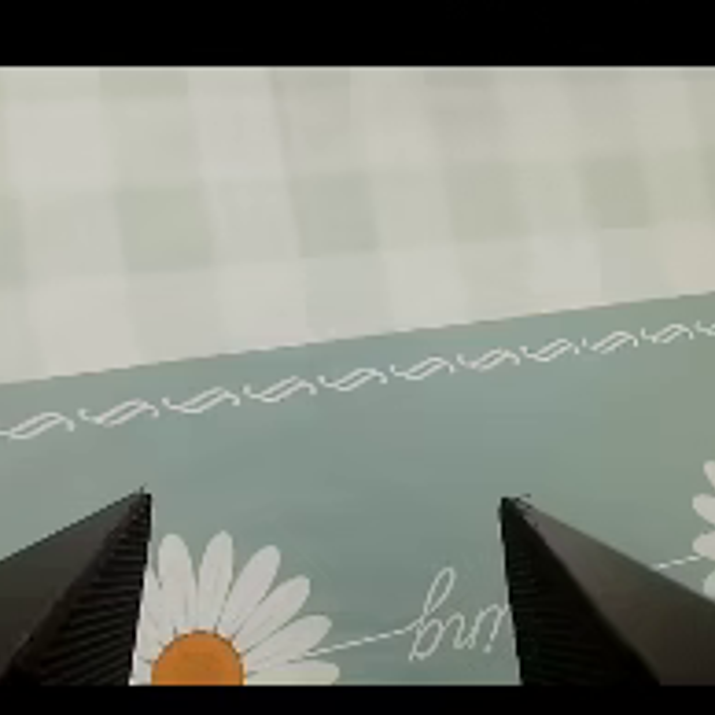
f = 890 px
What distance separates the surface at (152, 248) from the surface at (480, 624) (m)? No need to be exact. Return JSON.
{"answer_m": 0.22}
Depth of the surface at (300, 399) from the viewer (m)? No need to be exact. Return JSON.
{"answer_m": 0.39}
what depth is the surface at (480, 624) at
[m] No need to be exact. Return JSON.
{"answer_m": 0.40}
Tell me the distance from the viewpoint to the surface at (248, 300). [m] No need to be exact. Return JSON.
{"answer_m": 0.39}
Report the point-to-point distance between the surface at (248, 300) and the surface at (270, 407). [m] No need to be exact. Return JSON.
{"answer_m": 0.05}
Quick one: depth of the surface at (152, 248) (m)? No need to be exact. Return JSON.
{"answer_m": 0.38}
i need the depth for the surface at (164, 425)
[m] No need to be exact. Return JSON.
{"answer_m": 0.37}
